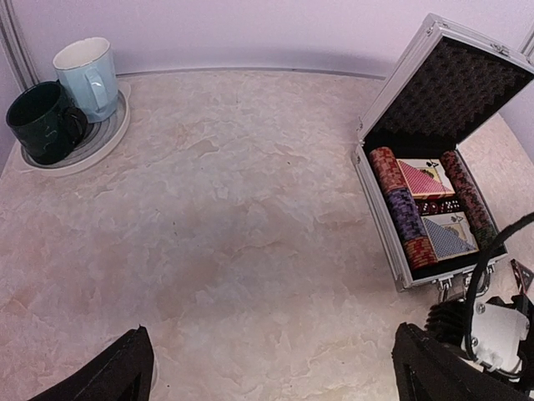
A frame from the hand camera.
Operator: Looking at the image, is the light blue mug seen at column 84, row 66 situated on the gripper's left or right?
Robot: For the light blue mug seen at column 84, row 66, it's left.
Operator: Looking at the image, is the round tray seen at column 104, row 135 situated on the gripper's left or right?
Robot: For the round tray seen at column 104, row 135, it's left.
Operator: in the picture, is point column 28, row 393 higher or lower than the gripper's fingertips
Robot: Point column 28, row 393 is lower in the picture.
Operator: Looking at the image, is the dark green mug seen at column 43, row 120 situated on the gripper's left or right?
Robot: For the dark green mug seen at column 43, row 120, it's left.
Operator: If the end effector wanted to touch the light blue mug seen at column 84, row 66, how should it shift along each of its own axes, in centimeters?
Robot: The fingertips will meet the light blue mug seen at column 84, row 66 after a gripper-frame move of 22.3 centimeters left, 10.9 centimeters up and 26.7 centimeters forward.
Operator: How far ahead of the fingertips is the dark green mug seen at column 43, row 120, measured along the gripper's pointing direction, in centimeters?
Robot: 22.7 centimeters more.
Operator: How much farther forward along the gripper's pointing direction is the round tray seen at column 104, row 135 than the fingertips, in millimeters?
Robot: Approx. 313 millimeters.
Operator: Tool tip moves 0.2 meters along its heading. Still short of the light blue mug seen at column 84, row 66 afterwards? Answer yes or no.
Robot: yes
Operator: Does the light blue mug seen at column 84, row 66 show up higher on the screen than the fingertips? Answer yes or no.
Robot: Yes.
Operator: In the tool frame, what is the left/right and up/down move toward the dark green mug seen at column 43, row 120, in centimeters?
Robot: The alignment correction needed for the dark green mug seen at column 43, row 120 in gripper coordinates is 27.0 centimeters left and 5.4 centimeters up.
